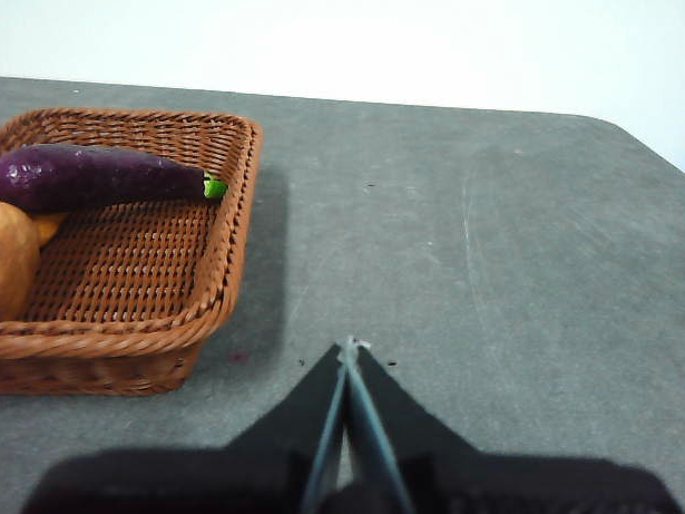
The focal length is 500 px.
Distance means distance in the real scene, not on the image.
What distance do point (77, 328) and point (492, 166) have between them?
1.505ft

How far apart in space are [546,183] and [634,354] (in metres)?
0.254

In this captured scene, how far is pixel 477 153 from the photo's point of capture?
585 mm

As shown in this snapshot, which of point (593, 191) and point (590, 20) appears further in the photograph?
point (590, 20)

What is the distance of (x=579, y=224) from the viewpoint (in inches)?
17.87

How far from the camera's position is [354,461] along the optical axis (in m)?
0.110

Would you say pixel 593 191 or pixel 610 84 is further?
pixel 610 84

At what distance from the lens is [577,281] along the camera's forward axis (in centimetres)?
37.9

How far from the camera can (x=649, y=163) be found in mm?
603

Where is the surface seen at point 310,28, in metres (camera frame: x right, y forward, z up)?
(-0.042, 0.662, 0.300)

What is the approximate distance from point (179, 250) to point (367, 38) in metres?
0.453

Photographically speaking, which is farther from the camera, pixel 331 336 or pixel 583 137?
pixel 583 137

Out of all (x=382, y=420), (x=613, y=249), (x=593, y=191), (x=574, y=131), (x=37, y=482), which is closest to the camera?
(x=382, y=420)

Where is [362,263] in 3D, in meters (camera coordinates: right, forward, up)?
(0.015, 0.377, -0.005)

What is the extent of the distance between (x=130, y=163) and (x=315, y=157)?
236 mm

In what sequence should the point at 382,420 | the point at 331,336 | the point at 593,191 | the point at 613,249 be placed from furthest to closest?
the point at 593,191 > the point at 613,249 > the point at 331,336 > the point at 382,420

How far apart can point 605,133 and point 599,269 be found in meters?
0.382

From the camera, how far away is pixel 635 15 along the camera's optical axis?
2.143 ft

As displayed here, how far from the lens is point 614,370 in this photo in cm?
30.2

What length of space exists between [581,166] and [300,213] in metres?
0.350

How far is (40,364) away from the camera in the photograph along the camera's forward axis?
0.228 metres

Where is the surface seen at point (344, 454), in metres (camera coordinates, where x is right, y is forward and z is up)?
(0.001, 0.241, -0.094)

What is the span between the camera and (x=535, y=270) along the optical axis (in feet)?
1.270
